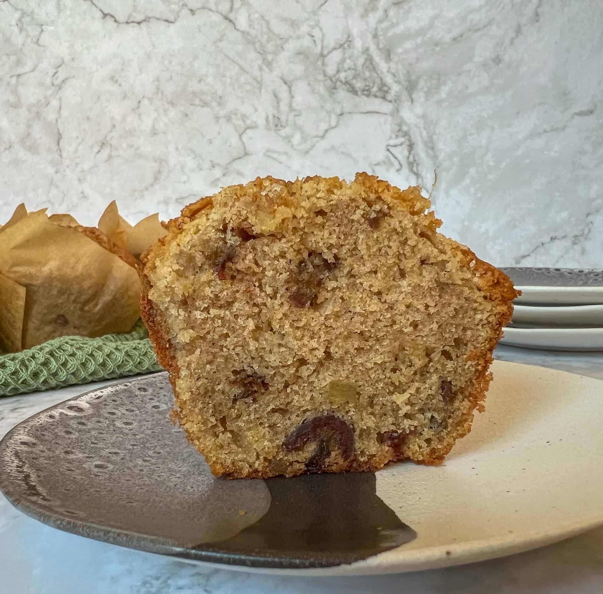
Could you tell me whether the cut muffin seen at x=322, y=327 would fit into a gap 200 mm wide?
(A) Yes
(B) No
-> (A)
